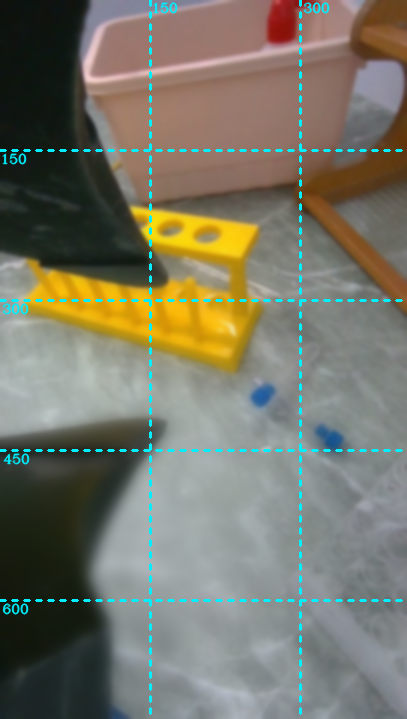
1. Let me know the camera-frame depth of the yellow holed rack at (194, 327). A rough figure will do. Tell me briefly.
12 inches, roughly.
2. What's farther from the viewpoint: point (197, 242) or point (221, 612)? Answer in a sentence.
Point (197, 242) is more distant.
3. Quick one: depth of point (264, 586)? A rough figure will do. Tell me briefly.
9 inches, roughly.
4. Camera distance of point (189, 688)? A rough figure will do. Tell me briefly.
8 inches.
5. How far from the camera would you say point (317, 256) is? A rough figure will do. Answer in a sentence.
I'd say 15 inches.
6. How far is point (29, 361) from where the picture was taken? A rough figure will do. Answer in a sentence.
I'd say 14 inches.
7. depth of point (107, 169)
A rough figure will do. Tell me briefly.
About 3 inches from the camera.
